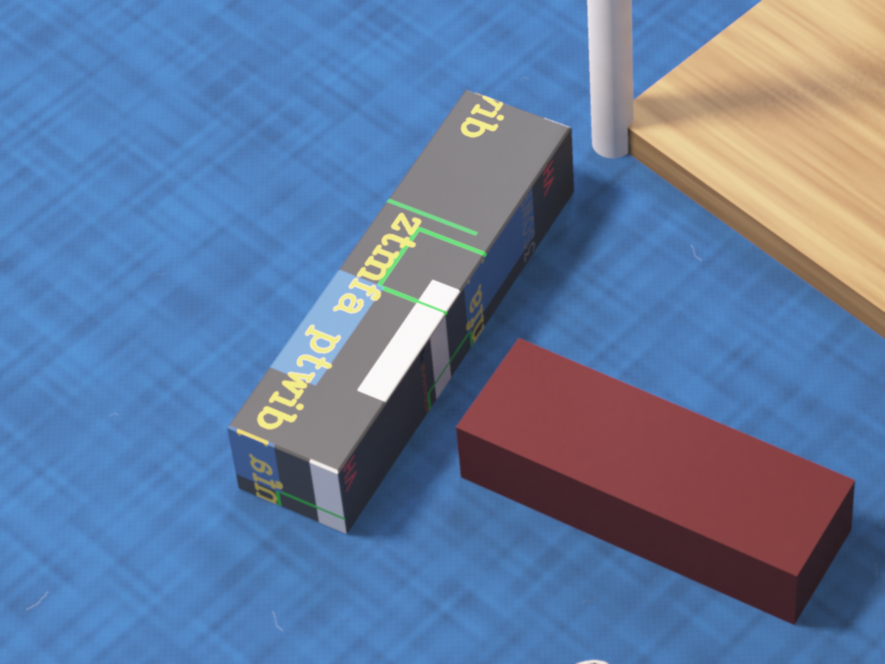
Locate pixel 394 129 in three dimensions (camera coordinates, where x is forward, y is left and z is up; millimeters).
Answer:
(1233, 19, 79)

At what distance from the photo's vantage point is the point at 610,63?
1.18 m

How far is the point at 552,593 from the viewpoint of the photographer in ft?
3.60

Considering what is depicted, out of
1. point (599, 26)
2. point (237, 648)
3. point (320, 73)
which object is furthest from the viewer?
point (320, 73)

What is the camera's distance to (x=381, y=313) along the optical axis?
112.7 cm

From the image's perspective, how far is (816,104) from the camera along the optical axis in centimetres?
120.8

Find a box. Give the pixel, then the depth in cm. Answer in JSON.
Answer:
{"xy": [403, 311], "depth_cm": 112.7}

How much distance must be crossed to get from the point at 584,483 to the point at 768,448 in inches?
2.56

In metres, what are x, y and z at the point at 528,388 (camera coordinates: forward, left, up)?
(1.113, -0.030, -0.020)

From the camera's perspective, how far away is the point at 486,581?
1.10 m

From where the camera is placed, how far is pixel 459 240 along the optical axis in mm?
1146

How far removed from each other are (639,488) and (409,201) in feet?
0.49

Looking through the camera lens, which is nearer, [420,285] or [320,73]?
[420,285]

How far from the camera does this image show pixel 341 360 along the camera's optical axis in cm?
111.6

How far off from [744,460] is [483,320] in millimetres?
127

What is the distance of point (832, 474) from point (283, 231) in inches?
9.67

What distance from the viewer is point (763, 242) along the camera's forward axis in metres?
1.18

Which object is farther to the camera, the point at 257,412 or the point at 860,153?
the point at 860,153
